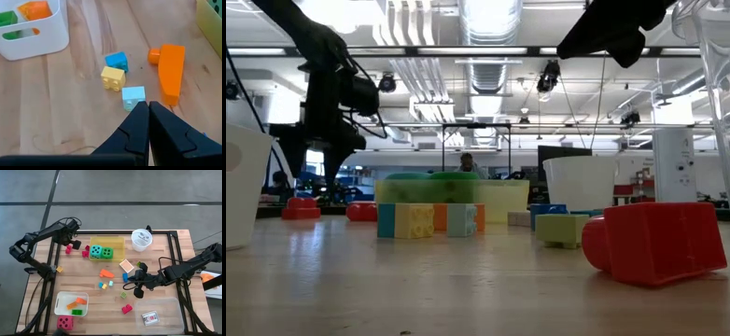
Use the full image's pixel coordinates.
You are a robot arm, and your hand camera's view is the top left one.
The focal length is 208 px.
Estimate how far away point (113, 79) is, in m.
0.31
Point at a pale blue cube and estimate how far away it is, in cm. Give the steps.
Position in the image: (133, 97)
Edge pixels: (122, 99), (145, 97)
Size in the image = √((145 - 122)² + (99 - 97)²) = 23 px
Real size ≈ 3.2 cm
Distance = focal length · real size / size in the image = 208 · 3.2 / 23 = 28.9 cm
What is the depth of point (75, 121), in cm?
30.3
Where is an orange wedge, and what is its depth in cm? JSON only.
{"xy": [170, 70], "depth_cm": 30.9}
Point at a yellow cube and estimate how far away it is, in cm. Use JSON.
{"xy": [112, 78], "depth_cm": 30.7}
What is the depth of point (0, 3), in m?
0.42
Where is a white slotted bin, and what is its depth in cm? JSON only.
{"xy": [25, 25], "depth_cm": 32.0}
